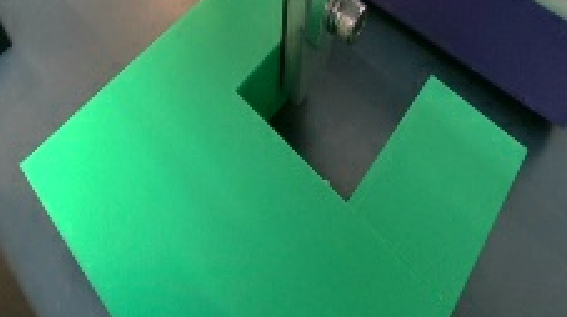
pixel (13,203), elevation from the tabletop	0 cm
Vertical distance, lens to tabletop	13 cm
